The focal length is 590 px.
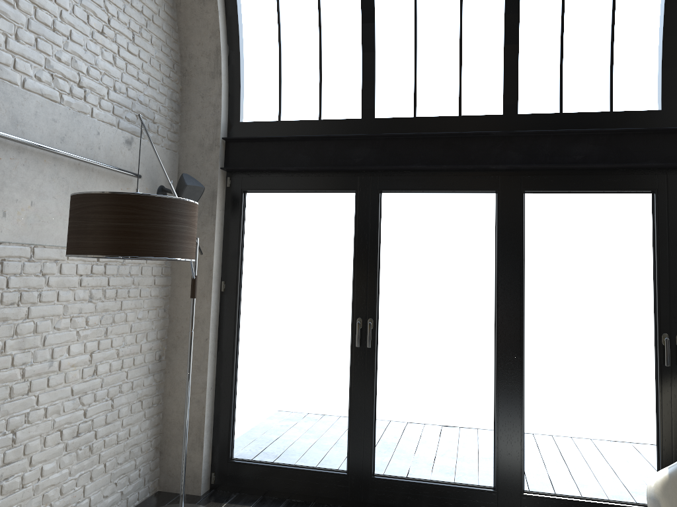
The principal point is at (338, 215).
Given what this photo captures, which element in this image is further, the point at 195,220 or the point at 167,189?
the point at 167,189

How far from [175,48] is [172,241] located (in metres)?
2.45

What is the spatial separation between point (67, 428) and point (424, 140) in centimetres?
292

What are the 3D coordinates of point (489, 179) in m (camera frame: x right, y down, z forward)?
(1.06, -0.26, 4.11)

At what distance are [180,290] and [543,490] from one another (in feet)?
10.5

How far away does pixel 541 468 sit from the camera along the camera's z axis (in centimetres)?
509

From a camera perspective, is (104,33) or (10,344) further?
(104,33)

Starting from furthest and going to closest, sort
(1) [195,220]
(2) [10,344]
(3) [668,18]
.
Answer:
(3) [668,18] > (2) [10,344] > (1) [195,220]

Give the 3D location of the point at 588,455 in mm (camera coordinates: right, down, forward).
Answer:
(2361, 2265, 5521)

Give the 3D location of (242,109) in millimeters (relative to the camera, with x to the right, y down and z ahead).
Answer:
(-757, -838, 4634)

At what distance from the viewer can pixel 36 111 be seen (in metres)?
3.06

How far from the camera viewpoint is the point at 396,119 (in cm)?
429

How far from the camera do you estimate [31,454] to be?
3055mm

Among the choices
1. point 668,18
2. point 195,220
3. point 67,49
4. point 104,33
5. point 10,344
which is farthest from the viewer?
point 668,18

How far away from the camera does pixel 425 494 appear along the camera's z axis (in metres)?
3.99

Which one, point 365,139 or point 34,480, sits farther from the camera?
point 365,139

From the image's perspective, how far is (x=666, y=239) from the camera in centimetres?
381

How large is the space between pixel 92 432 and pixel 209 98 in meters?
2.47

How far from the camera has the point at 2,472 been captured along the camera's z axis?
2859 mm

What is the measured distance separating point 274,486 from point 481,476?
1756 mm

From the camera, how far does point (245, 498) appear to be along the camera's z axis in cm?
420

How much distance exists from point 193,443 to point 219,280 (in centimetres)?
119

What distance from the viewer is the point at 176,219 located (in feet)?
8.32
